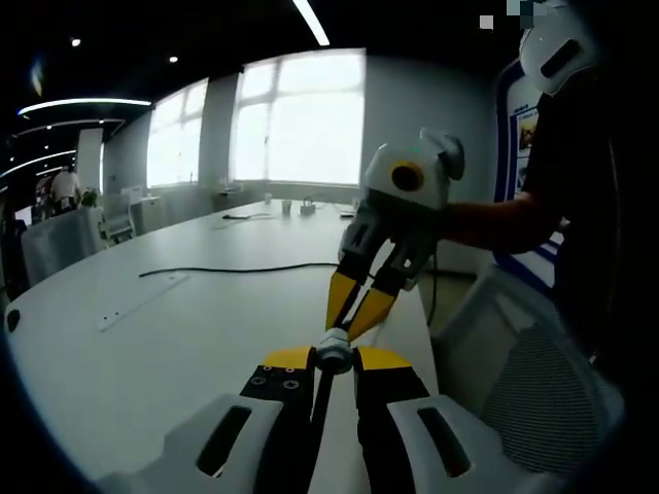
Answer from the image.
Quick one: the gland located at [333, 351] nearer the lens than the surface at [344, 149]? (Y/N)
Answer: Y.
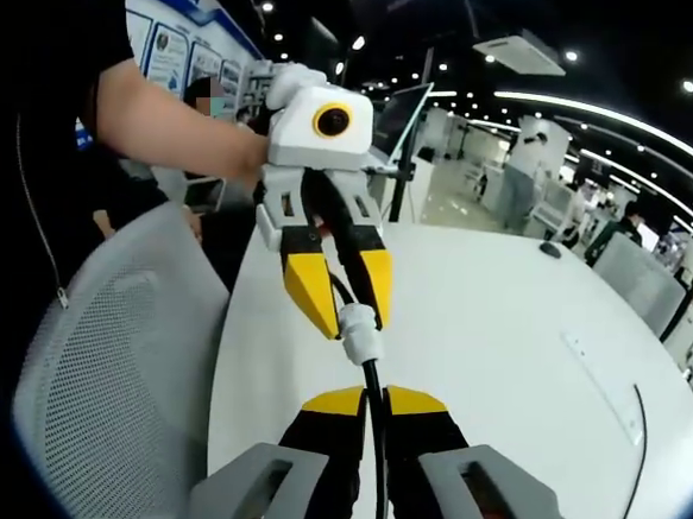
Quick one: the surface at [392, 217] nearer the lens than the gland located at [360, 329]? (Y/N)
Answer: N.
